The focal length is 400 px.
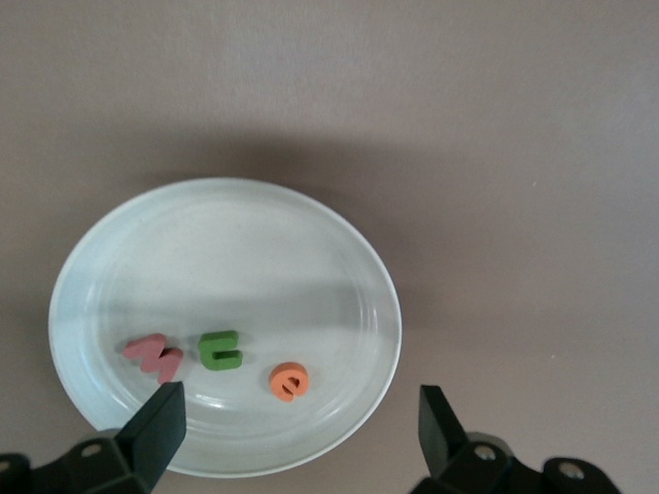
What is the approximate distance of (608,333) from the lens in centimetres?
28.8

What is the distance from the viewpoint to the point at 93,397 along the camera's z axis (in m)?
0.238

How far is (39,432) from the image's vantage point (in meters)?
0.268

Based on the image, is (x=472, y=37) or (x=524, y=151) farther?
(x=524, y=151)

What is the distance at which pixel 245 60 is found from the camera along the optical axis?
0.680 feet

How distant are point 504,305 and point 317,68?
0.193m

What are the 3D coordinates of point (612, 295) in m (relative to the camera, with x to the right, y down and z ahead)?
(0.197, 0.033, 0.277)

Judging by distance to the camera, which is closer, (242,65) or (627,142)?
(242,65)

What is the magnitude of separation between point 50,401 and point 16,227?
0.393ft

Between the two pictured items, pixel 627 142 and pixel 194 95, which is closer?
pixel 194 95

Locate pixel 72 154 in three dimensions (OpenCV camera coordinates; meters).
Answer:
(-0.140, -0.051, 0.214)

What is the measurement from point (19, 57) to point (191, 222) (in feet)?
0.375

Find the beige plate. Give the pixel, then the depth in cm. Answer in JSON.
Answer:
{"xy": [226, 236], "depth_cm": 23.2}

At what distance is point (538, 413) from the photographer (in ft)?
1.001

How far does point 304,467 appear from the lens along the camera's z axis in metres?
0.300

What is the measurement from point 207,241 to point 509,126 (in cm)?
18.9

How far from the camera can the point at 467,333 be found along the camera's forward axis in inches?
10.84

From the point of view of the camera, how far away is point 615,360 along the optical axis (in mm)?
296
